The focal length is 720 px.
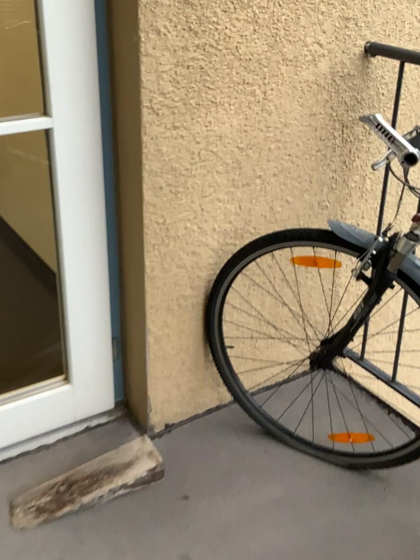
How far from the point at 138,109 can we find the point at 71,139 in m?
0.22

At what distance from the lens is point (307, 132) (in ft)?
6.50

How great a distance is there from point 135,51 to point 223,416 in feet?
3.58

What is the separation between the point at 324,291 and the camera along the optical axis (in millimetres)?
2279

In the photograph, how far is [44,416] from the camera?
2.06m

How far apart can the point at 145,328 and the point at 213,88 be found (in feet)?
2.20

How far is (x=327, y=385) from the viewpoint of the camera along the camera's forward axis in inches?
89.3

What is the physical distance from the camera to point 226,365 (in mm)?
2082

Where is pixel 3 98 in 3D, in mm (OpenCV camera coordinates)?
(-911, -800, 3119)

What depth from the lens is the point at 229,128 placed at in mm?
1835

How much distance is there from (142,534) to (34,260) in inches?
60.9

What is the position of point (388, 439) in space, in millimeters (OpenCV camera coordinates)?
(506, 452, 2115)

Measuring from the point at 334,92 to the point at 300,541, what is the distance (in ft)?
3.79

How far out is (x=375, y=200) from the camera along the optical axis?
86.5 inches

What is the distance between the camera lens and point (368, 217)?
2.19 m

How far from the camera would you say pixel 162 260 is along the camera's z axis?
1.91 meters

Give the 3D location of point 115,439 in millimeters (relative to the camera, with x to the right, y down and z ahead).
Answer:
(-267, 448, 2060)

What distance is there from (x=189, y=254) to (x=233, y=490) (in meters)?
0.62
